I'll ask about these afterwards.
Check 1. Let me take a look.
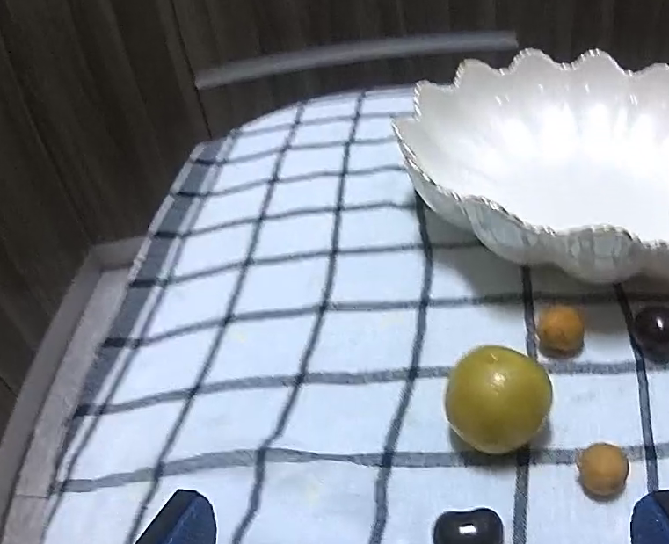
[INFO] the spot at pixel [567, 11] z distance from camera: 0.811 meters
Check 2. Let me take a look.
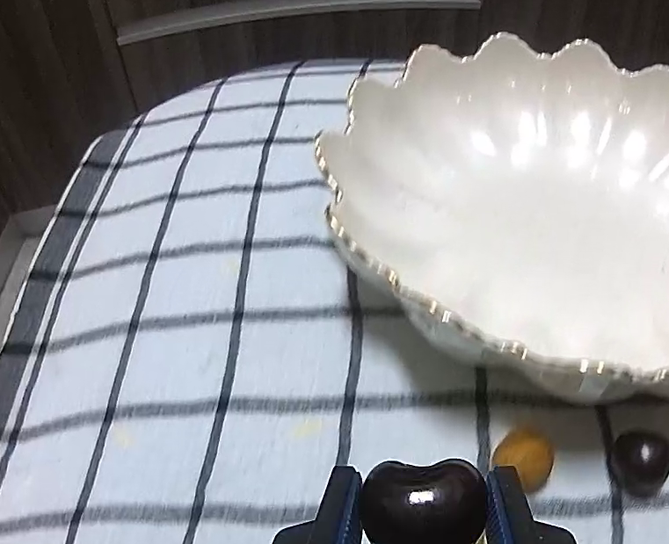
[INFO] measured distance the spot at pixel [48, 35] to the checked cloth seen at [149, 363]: 0.791 meters
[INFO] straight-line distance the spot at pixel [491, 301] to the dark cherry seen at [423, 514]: 0.178 meters
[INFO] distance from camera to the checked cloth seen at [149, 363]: 0.267 meters
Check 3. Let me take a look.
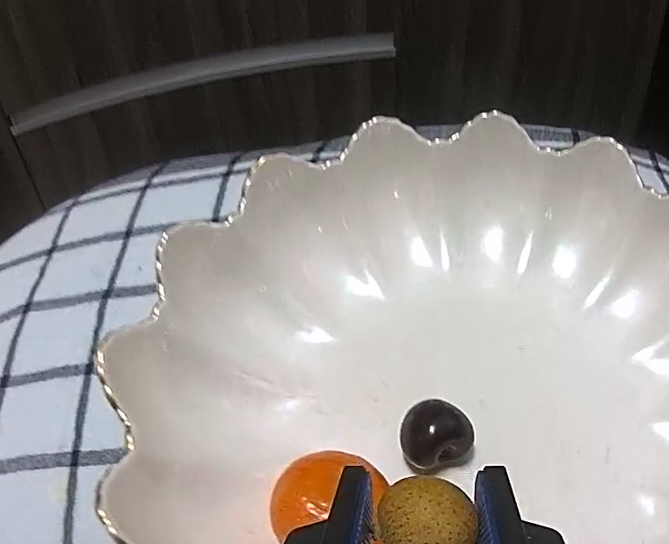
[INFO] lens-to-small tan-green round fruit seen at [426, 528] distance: 0.096 meters
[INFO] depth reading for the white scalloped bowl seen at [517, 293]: 0.264 meters
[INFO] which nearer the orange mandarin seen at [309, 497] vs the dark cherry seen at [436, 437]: The orange mandarin
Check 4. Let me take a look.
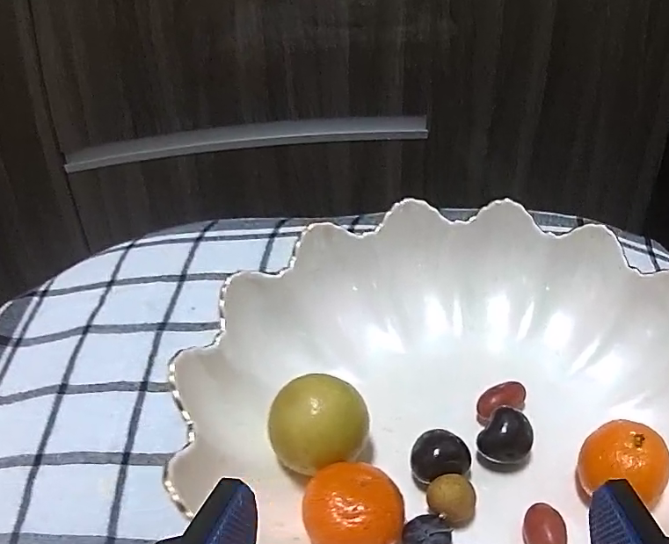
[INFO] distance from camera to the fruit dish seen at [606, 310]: 0.290 meters
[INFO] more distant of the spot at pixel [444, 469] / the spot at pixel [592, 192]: The spot at pixel [592, 192]
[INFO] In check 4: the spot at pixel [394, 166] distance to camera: 0.831 meters
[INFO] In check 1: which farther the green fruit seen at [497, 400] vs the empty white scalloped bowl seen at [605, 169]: The empty white scalloped bowl
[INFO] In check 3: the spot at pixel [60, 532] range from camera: 0.200 meters
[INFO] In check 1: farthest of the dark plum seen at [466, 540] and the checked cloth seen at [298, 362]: The checked cloth
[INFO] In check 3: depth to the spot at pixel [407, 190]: 0.277 meters
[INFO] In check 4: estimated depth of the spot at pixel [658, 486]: 0.198 meters
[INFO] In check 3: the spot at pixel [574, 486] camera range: 0.187 meters
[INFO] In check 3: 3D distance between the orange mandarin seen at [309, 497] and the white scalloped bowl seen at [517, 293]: 0.157 meters
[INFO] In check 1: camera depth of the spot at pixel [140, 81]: 0.951 meters
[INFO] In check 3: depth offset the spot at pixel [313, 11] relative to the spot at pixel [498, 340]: 0.425 meters
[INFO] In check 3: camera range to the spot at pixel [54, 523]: 0.203 meters
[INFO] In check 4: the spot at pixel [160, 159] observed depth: 0.808 meters
